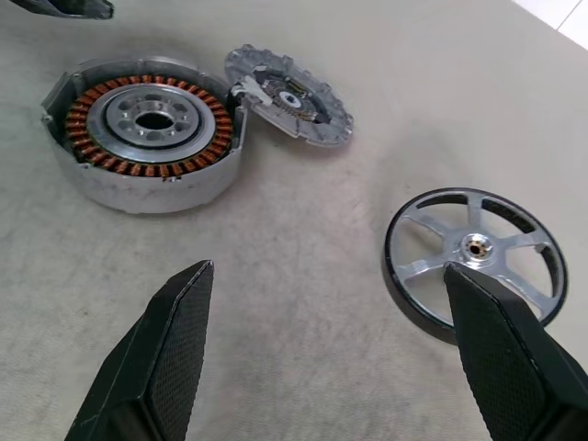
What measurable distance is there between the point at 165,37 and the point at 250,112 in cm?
8.6

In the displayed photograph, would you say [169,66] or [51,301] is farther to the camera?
[169,66]

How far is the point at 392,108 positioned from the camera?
0.26 meters

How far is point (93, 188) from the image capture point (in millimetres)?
155

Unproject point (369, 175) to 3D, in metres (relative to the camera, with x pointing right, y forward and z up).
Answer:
(0.048, 0.215, 0.026)

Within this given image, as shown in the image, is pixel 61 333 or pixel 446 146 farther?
pixel 446 146

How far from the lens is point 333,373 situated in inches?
5.86

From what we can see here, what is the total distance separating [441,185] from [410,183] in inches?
0.87

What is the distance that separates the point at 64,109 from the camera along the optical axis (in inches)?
6.70

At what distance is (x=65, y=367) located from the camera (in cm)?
12.4

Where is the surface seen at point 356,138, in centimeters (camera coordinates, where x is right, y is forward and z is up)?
(4.4, 23.3, 5.3)

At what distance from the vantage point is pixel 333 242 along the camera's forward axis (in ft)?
0.60

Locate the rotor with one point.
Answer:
[473, 262]

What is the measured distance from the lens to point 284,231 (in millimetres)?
181

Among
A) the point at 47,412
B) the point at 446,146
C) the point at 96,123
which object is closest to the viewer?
the point at 47,412

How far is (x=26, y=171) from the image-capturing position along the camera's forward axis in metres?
0.16

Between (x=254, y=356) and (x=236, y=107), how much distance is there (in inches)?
4.96
